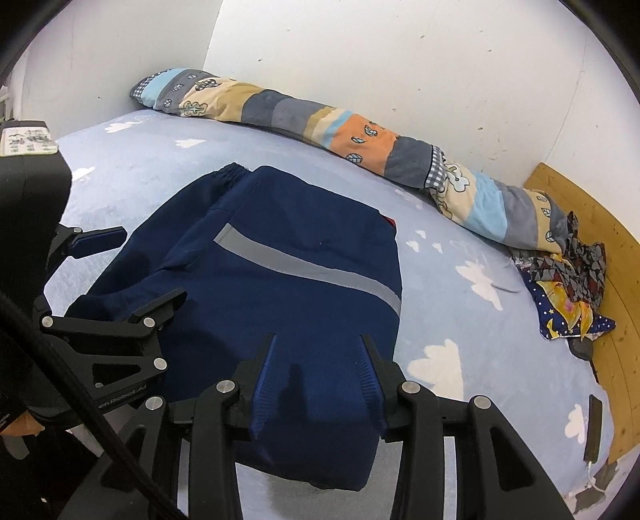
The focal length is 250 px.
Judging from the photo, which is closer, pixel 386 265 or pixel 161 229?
pixel 161 229

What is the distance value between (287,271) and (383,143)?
0.598 m

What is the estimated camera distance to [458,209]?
0.605 meters

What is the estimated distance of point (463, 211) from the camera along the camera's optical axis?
1.971 feet

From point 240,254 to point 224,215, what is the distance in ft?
0.169

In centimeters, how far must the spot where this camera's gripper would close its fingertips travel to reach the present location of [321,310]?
7.7

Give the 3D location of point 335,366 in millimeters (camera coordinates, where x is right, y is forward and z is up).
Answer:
(14, 175, -68)

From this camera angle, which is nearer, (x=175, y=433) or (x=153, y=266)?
(x=175, y=433)

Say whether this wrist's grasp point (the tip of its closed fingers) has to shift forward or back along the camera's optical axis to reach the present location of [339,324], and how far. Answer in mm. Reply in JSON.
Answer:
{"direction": "forward", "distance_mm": 72}

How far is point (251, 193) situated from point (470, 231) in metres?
0.647

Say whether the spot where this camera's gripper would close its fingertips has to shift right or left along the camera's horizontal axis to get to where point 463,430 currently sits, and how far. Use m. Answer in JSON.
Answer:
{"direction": "right", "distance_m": 0.048}

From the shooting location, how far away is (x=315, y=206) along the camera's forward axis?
30.5 centimetres

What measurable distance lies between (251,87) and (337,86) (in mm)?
522

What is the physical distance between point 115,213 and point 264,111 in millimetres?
579

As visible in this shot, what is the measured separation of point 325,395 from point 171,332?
0.118m

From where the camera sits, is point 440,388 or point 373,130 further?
point 373,130

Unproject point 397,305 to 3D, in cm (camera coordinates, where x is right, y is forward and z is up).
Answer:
(8.6, 24.8, -3.1)

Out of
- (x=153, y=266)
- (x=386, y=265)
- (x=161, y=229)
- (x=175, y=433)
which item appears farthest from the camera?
(x=386, y=265)

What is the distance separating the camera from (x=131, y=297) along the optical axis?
158 millimetres

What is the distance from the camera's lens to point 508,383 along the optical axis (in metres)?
0.253

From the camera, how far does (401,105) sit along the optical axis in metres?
0.941

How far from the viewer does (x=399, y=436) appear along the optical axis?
0.207 feet

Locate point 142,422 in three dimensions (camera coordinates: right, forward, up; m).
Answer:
(-0.053, 0.051, -0.045)

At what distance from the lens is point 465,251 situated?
19.59 inches

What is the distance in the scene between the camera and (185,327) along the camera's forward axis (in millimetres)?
159

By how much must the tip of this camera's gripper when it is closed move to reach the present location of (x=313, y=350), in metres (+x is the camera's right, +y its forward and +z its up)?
(-0.003, 0.050, -0.020)

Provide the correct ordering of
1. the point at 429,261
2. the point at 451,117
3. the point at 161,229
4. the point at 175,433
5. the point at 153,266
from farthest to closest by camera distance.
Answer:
the point at 451,117 > the point at 429,261 > the point at 161,229 > the point at 153,266 > the point at 175,433
